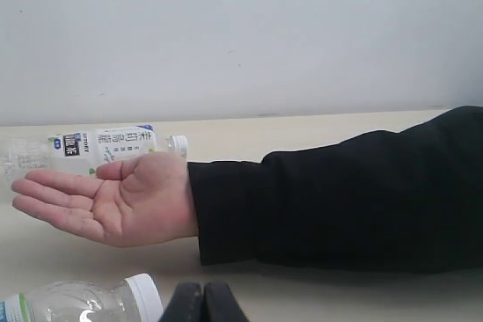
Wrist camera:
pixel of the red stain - Red stain not found.
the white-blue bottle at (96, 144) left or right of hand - Left.
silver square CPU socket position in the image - Silver square CPU socket not found.
